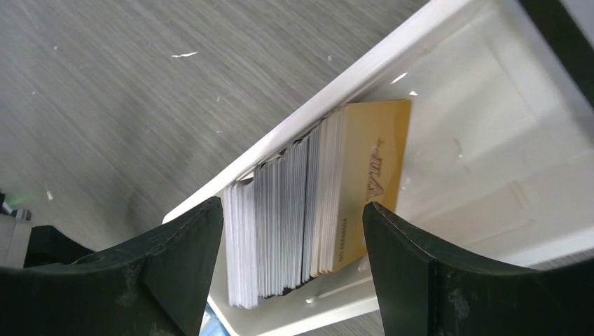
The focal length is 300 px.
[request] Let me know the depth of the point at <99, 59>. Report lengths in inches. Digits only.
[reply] 10.3
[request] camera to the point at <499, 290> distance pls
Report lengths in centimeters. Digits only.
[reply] 4.9
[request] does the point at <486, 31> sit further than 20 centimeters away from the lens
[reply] no
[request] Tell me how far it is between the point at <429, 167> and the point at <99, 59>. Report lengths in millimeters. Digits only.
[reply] 280
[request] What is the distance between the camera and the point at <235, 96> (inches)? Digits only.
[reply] 8.4
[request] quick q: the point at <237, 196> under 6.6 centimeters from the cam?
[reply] no
